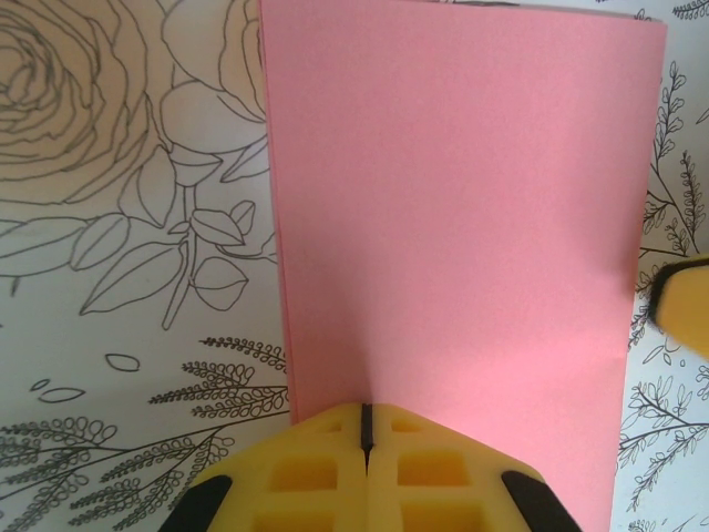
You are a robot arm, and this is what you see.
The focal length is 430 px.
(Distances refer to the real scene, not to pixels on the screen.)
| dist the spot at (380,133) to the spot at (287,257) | 29 millimeters |
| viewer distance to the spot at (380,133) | 81 millimeters |
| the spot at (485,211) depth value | 94 millimeters |
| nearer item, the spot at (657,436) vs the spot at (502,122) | the spot at (502,122) |
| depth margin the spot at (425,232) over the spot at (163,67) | 25 millimeters |
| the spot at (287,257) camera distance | 79 millimeters |
